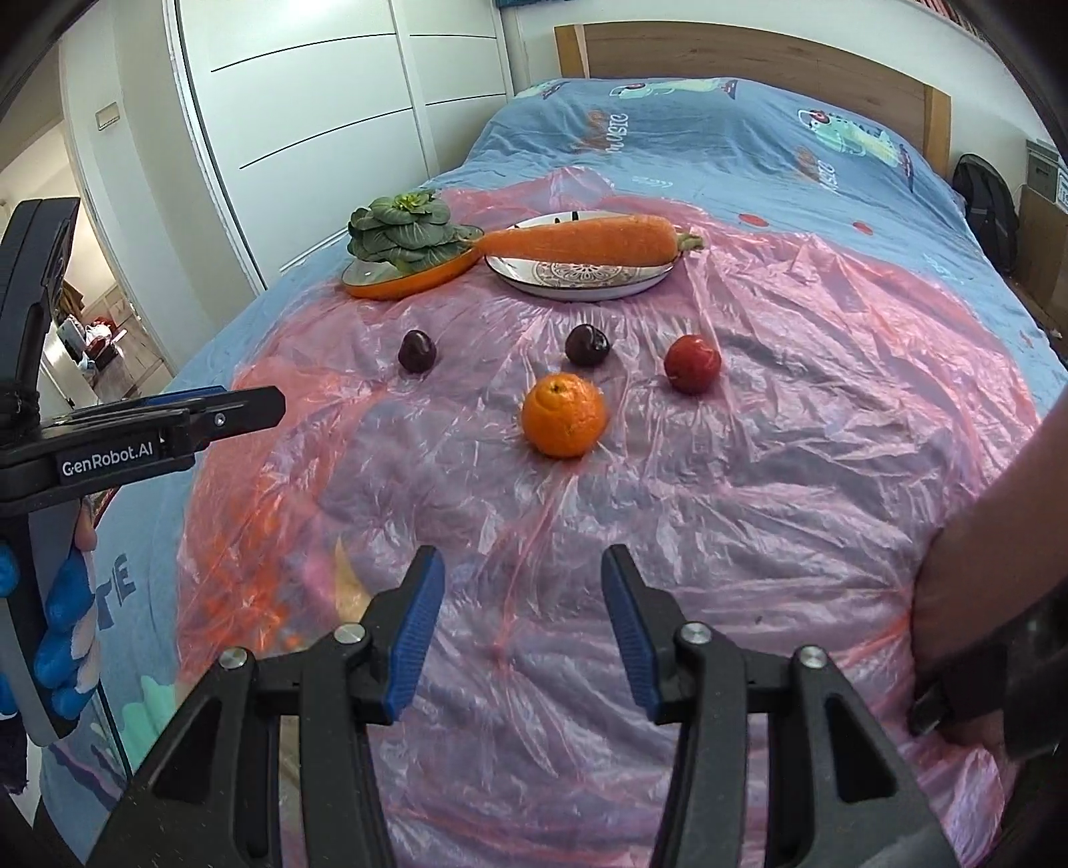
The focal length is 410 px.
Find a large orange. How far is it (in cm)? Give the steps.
Location: (565, 417)
Edge pixels: (540, 451), (586, 380)
Apparent span = √((586 - 540)² + (451 - 380)²) = 85 px
Actual span ≈ 4.4 cm
Depth = focal length · actual span / apparent span = 410 · 4.4 / 85 = 21.2 cm
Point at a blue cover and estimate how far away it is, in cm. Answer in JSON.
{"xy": [765, 157], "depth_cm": 61.7}
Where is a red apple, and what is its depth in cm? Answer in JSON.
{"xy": [691, 362], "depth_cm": 21.9}
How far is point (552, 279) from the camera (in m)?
0.336
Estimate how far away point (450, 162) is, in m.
1.178
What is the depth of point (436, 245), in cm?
39.6
